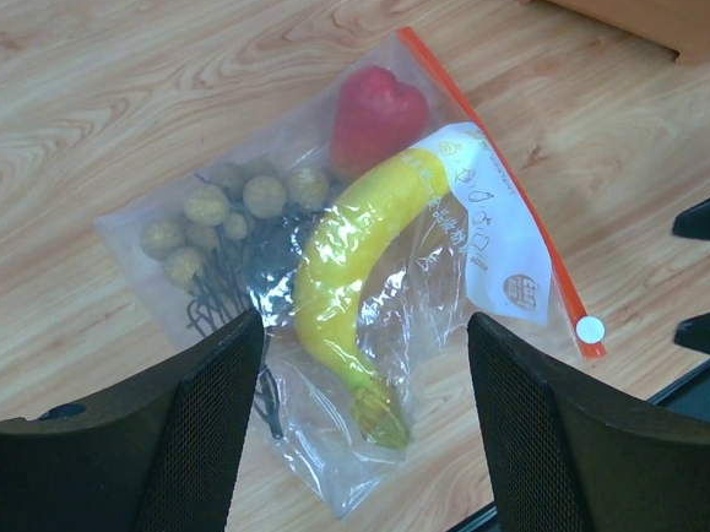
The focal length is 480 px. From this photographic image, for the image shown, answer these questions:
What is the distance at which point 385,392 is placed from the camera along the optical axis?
0.264m

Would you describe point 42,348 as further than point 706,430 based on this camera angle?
Yes

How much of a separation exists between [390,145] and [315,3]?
14.6cm

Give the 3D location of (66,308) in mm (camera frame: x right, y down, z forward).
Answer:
(-200, 29, 336)

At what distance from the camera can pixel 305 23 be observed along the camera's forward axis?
0.361 metres

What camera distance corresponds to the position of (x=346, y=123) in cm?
31.6

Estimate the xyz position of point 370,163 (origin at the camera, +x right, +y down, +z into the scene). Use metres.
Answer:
(0.011, -0.067, 0.313)

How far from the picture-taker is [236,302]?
0.259m

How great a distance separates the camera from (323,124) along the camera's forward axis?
356 millimetres

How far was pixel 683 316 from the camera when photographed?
1.179ft

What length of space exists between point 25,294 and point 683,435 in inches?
15.19

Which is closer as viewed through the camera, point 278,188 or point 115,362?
point 278,188

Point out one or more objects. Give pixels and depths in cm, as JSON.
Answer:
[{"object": "zip-top bag", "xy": [428, 273], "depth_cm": 26.4}]

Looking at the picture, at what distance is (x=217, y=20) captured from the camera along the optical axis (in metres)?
0.358

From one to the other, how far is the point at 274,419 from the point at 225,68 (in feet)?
0.851

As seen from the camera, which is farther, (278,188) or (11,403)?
(11,403)

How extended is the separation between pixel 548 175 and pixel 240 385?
1.033 ft

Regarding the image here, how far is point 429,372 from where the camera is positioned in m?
0.345
